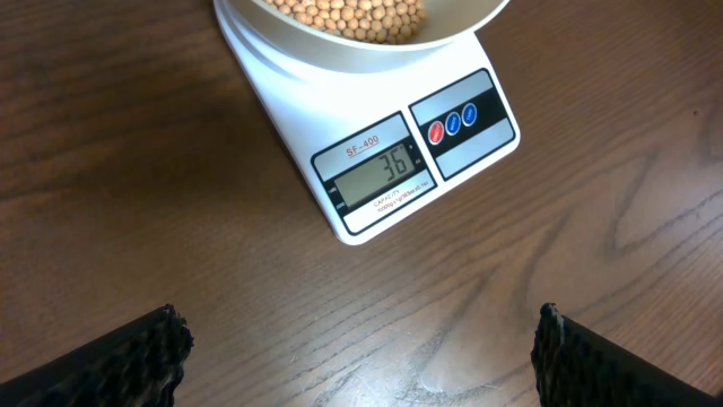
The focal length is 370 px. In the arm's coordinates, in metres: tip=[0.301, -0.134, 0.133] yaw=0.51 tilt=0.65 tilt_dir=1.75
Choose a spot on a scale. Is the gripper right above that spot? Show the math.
Scale: at (392, 133)
Spot straight below the gripper: (309, 290)
Offset right in the image ≈ 0.047 m
Offset up in the image ≈ 0.098 m
Image right, in the arm's axes = (cos(yaw), sin(yaw)) = (cos(0.51), sin(0.51)) = (0.873, 0.488)
Image up, in the arm's axes = (-sin(yaw), cos(yaw)) = (-0.488, 0.873)
Move = offset right · image right + offset up · image up = 0.047 · (0.873, 0.488) + 0.098 · (-0.488, 0.873) = (-0.007, 0.108) m
New position = tip + move = (0.301, -0.134) + (-0.007, 0.108) = (0.294, -0.026) m
Distance to move = √((-0.007)² + 0.108²) = 0.108 m
Lined up (within 0.02 m)? 0.108 ≥ 0.02, so no
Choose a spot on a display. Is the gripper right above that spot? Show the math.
Display: at (390, 167)
Spot straight below the gripper: (309, 290)
Offset right in the image ≈ 0.046 m
Offset up in the image ≈ 0.076 m
Image right, in the arm's axes = (cos(yaw), sin(yaw)) = (cos(0.51), sin(0.51)) = (0.873, 0.488)
Image up, in the arm's axes = (-sin(yaw), cos(yaw)) = (-0.488, 0.873)
Move = offset right · image right + offset up · image up = 0.046 · (0.873, 0.488) + 0.076 · (-0.488, 0.873) = (0.003, 0.089) m
New position = tip + move = (0.301, -0.134) + (0.003, 0.089) = (0.304, -0.045) m
Distance to move = √(0.003² + 0.089²) = 0.089 m
Lined up (within 0.02 m)? 0.089 ≥ 0.02, so no
